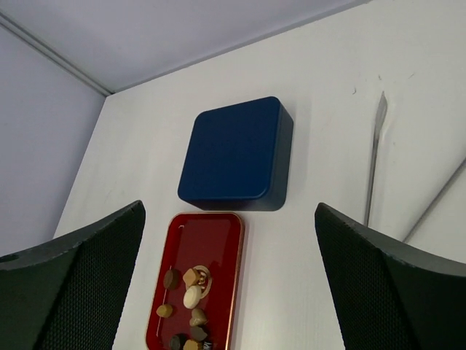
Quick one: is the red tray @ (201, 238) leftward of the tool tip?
yes
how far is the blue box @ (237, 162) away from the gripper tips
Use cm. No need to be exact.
31 centimetres
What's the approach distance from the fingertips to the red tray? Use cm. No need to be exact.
16 centimetres
